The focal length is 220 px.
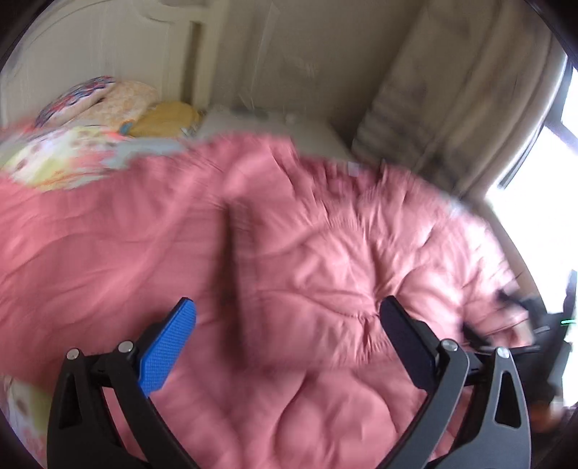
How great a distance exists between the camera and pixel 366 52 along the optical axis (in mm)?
668

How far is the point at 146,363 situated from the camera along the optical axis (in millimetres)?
57

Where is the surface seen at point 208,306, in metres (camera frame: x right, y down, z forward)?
(-0.048, 0.042, 0.124)

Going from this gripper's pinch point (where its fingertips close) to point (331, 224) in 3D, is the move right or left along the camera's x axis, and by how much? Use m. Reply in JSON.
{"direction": "right", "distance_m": 0.035}

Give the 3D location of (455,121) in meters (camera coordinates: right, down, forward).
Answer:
(0.479, -0.331, 0.439)

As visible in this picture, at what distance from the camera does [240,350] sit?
11.2cm

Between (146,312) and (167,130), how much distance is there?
0.67 m

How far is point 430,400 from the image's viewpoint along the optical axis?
0.135 feet

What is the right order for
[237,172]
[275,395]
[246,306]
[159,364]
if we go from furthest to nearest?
[237,172] → [246,306] → [275,395] → [159,364]

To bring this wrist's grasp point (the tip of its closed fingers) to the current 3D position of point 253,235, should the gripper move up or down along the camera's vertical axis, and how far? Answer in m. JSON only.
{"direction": "up", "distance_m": 0.036}

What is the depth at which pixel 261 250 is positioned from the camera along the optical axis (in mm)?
144

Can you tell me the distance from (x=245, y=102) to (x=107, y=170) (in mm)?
789

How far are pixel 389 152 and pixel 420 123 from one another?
6.52 inches

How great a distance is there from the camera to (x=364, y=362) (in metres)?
0.12

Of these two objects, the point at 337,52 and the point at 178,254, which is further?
the point at 337,52

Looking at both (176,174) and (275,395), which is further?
(176,174)

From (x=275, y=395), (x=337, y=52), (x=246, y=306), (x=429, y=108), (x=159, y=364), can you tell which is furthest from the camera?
(x=337, y=52)

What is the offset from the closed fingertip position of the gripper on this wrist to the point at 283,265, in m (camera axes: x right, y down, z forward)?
(-0.003, -0.017, 0.011)

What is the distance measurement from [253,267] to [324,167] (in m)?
0.19

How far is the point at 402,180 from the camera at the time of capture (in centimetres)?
30.2

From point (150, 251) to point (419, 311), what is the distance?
0.674 feet

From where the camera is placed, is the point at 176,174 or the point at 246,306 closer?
the point at 246,306

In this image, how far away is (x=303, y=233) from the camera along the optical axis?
161mm

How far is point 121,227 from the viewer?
0.434ft

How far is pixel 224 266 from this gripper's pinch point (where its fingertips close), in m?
0.05

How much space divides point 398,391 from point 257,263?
13.2 centimetres

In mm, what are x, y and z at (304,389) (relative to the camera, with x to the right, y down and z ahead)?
(9, 87, 105)
